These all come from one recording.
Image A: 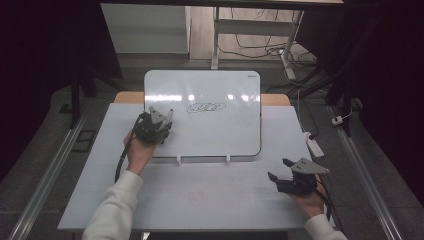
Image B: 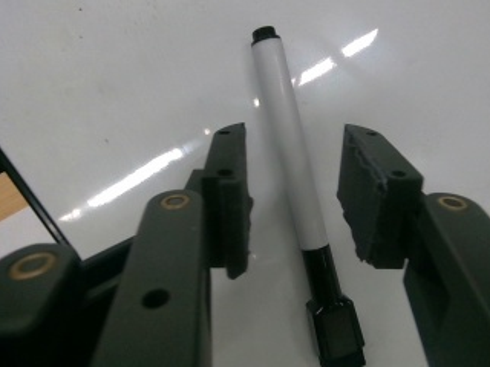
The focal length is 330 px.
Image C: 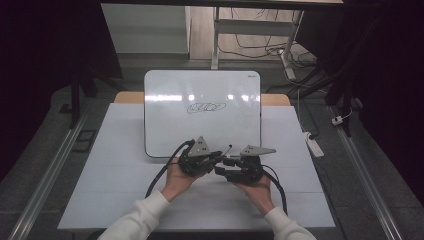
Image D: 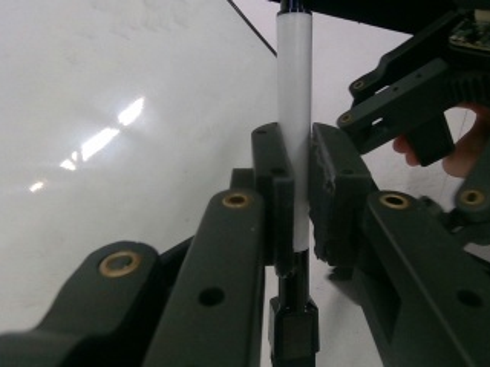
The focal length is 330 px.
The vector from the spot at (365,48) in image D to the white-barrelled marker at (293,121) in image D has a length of 32.0 centimetres.
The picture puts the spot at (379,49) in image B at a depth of 12.1 centimetres.
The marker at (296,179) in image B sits 11.8 centimetres from the camera.
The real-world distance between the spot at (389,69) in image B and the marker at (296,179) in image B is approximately 5.6 centimetres.
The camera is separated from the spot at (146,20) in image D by 20.6 centimetres.
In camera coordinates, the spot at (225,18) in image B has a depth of 11.7 centimetres.
